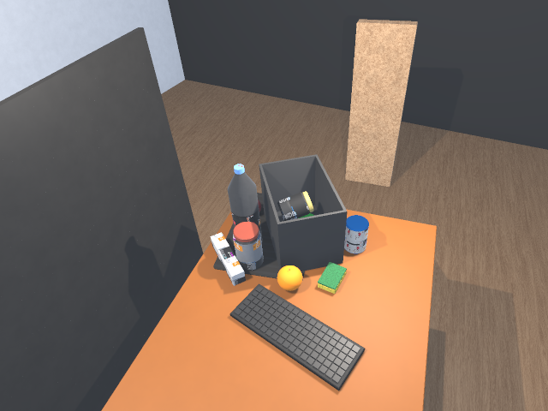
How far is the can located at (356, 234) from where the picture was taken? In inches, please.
roughly 47.5 inches
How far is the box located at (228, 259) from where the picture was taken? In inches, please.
roughly 48.2 inches
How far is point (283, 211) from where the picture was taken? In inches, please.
roughly 50.0 inches
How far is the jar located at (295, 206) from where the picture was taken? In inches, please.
roughly 49.9 inches
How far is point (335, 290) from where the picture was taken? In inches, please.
roughly 45.1 inches
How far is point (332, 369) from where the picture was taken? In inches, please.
roughly 38.1 inches
